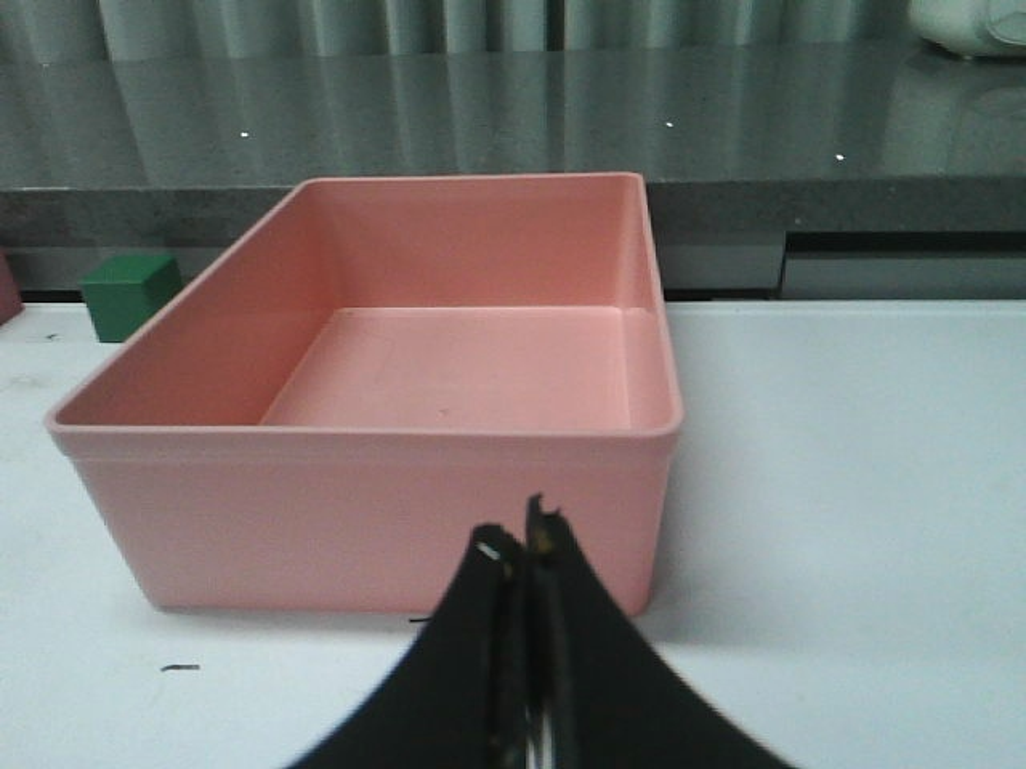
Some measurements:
Question: Guess how far the pink bin is from the lens. Answer in a sentence.
Answer: The camera is 296mm from the pink bin.

Question: would the pink bin be more than 100mm across
Return a boolean.
Answer: true

